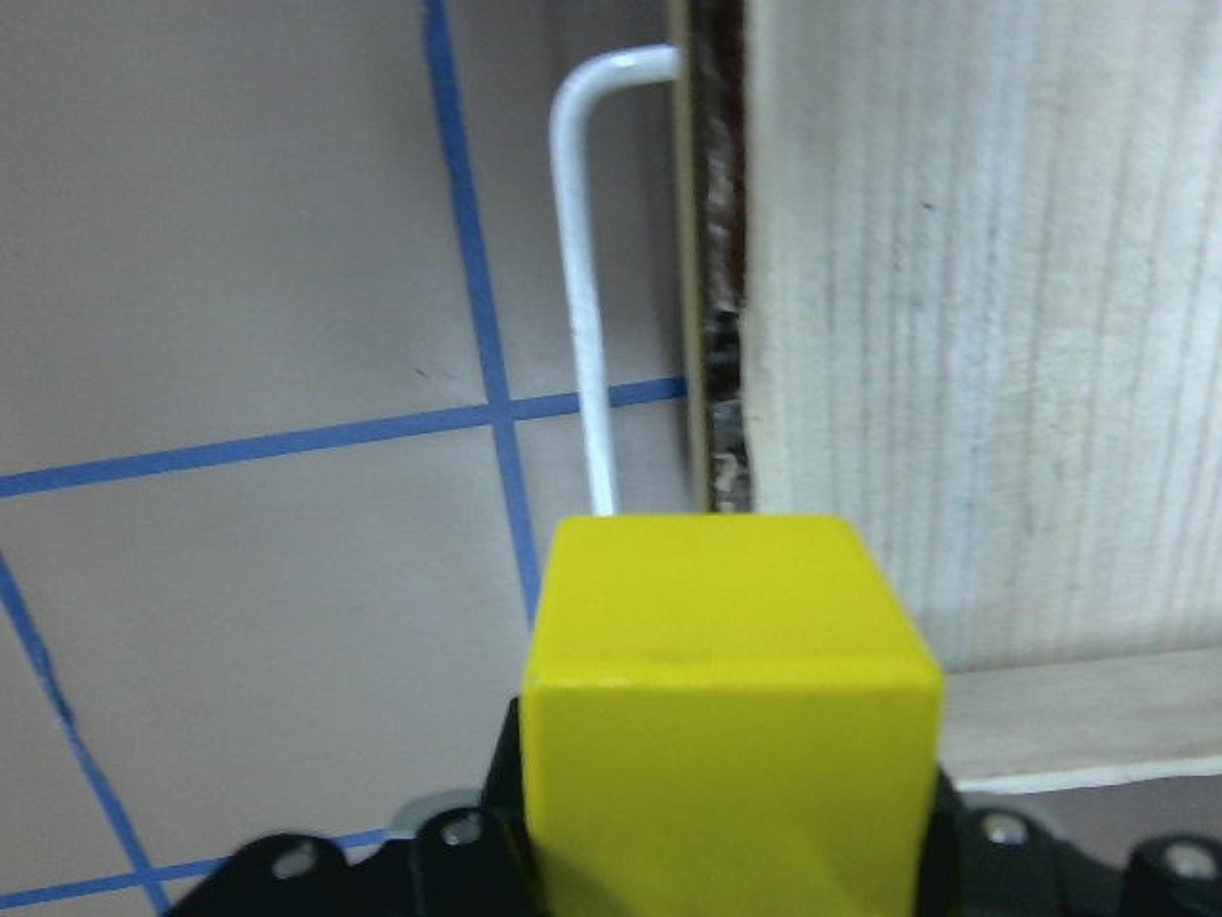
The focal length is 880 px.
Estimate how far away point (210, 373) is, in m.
0.37
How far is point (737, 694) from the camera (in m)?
0.11
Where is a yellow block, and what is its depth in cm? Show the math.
Location: (732, 692)
Opposite edges: (522, 716), (936, 716)
Span in pixels = 936 - 522 = 414 px
Physical span ≈ 5.1 cm
Distance = focal length * physical span / span in pixels = 880 * 5.1 / 414 = 10.8 cm
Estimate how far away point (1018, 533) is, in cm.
30.9
